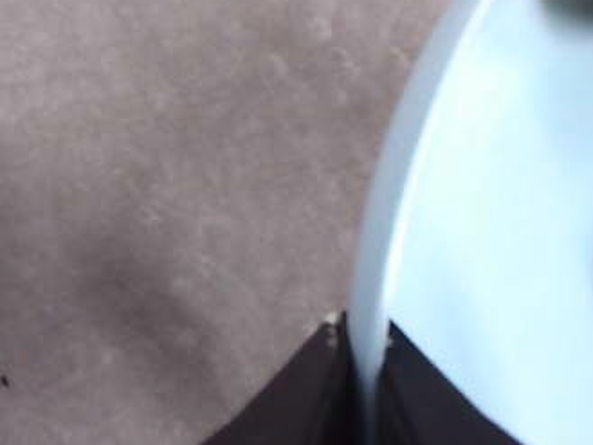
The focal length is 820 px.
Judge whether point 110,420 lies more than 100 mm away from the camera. yes
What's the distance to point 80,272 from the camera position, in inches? 12.6 in
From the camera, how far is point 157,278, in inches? 13.0 in
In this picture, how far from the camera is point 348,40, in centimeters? 43.1 cm
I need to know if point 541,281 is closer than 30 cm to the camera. yes
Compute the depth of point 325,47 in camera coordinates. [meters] 0.423 m
